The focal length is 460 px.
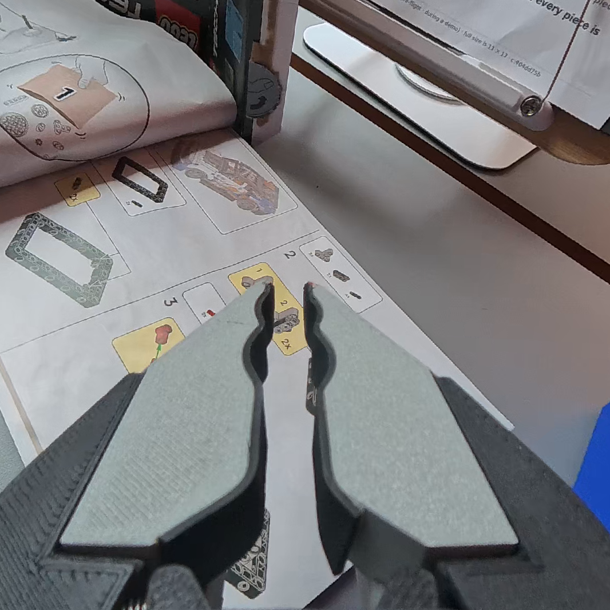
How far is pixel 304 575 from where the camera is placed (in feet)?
0.564

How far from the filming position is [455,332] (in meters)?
0.269

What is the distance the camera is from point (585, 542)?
0.211 feet

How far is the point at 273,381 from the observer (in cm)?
21.9

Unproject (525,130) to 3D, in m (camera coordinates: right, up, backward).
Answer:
(0.141, 0.111, -0.311)

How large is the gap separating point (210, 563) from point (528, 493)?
0.050 m

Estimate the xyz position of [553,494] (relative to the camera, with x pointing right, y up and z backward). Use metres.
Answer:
(0.038, -0.030, -0.071)

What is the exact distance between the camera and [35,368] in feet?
0.642

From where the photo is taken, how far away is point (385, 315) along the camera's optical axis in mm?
258

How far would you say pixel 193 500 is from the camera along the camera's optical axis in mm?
67

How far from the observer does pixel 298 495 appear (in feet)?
0.621

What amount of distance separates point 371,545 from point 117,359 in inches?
6.69

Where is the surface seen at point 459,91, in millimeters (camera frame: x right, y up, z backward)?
(101, 140, -319)

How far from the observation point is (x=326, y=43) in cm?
43.5
